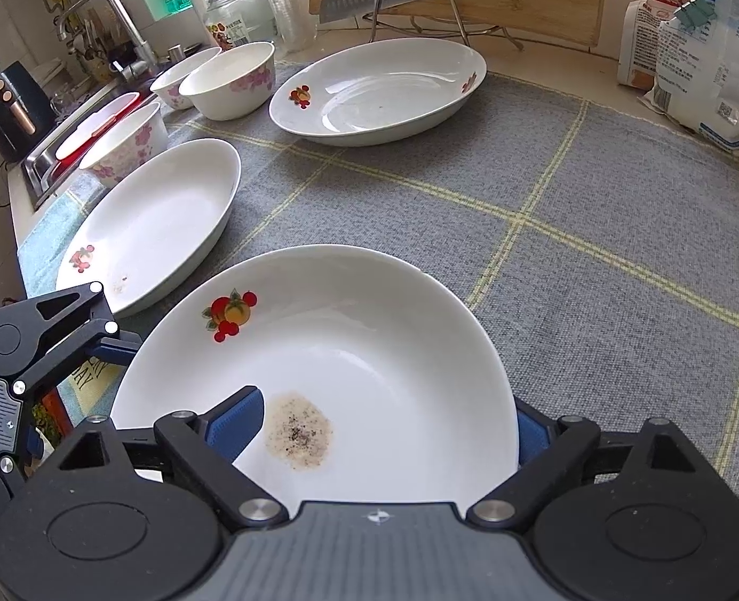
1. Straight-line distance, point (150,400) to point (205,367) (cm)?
approximately 3.2 centimeters
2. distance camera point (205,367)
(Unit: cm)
approximately 17.4 centimeters
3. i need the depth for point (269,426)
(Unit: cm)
approximately 15.8 centimeters
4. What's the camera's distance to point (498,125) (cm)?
approximately 26.5 centimeters
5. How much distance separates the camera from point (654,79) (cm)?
approximately 23.4 centimeters
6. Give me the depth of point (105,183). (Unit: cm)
approximately 33.8 centimeters
